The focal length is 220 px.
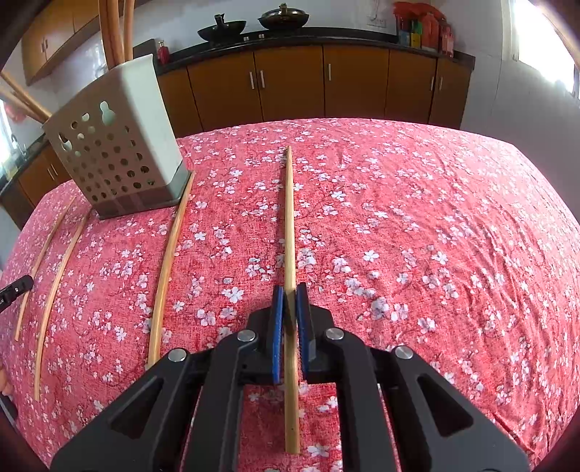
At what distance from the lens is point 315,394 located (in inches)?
3.65

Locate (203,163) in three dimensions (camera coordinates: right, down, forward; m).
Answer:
(-0.103, -0.085, 0.242)

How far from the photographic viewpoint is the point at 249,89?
1.060m

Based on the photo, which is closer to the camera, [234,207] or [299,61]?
[234,207]

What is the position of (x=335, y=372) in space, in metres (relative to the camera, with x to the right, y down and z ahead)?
(0.015, 0.044, 0.061)

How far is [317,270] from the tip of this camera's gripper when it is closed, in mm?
25

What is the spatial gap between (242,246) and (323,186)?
92 mm

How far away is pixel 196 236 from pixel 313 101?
4.256ft

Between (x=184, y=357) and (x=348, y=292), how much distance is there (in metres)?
0.099

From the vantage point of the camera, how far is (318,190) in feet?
0.635

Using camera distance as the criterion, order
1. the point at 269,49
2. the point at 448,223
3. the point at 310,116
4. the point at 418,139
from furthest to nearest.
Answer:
1. the point at 310,116
2. the point at 269,49
3. the point at 418,139
4. the point at 448,223

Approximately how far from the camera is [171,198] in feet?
0.640

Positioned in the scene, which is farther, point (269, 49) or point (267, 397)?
point (269, 49)

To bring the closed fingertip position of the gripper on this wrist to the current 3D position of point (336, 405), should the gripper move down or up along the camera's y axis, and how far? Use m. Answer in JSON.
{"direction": "down", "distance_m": 0.049}

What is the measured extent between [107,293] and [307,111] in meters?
1.369

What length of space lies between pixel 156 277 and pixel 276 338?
0.119 meters

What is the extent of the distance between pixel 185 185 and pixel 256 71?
1153mm

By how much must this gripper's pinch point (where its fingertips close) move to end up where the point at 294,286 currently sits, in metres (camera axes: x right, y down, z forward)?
(0.002, -0.006, 0.002)

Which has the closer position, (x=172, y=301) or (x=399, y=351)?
(x=399, y=351)

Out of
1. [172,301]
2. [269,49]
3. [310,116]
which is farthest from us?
[310,116]

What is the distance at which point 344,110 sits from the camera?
47.97 inches

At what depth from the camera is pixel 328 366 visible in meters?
0.063

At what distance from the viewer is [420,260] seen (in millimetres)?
138

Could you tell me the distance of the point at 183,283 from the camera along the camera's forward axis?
14.1 cm

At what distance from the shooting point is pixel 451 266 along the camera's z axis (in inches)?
5.17

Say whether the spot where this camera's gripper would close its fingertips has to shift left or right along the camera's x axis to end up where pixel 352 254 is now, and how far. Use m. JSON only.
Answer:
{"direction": "right", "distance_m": 0.041}

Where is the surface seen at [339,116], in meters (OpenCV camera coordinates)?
(0.314, -0.753, 1.251)
